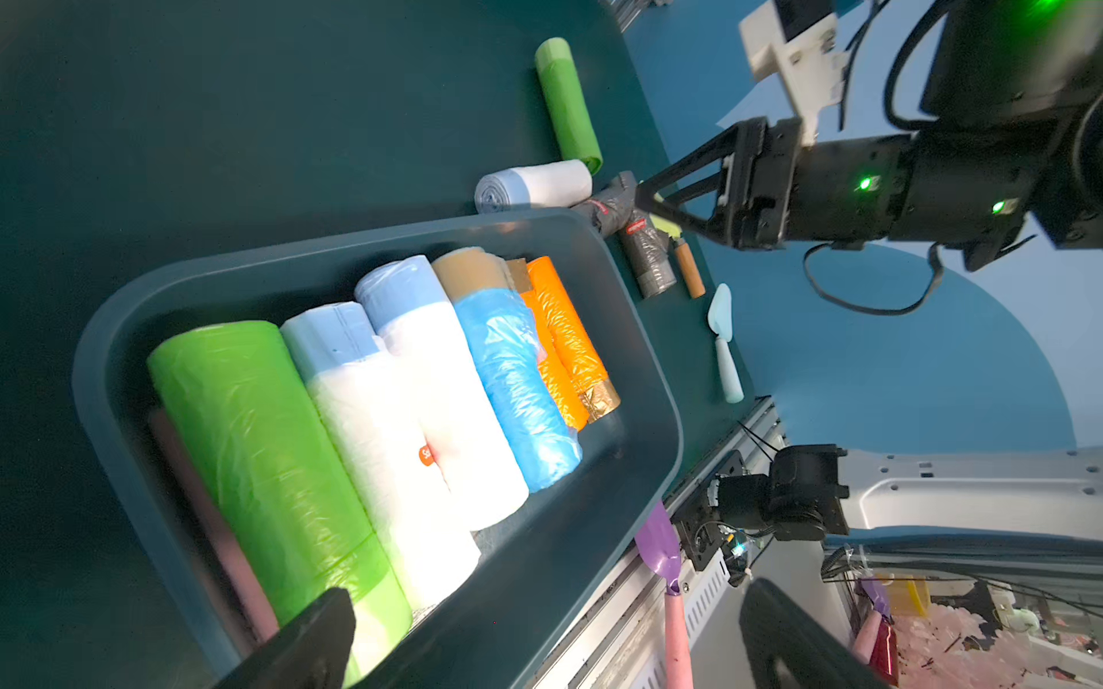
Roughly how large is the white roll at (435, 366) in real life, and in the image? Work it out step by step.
Real size ~ 14.3 cm
Edge pixels: (387, 265), (506, 516)
Apparent size = sqrt((506 - 387)**2 + (516 - 265)**2) = 278 px
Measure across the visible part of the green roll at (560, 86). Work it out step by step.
Real size ~ 14.2 cm
Edge pixels: (547, 40), (583, 162)
Apparent size = sqrt((583 - 547)**2 + (162 - 40)**2) = 127 px
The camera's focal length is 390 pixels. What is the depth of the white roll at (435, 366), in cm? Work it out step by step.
Depth = focal length * real size / apparent size = 390 * 14.3 / 278 = 20.1 cm
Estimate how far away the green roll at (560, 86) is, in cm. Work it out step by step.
Depth = focal length * real size / apparent size = 390 * 14.2 / 127 = 43.6 cm
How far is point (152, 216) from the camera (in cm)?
21.2
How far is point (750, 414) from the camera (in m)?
0.66
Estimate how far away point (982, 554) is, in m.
0.56
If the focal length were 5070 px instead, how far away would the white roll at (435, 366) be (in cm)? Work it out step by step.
Depth = focal length * real size / apparent size = 5070 * 14.3 / 278 = 260.8 cm
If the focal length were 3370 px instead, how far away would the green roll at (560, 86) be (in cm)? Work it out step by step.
Depth = focal length * real size / apparent size = 3370 * 14.2 / 127 = 376.8 cm
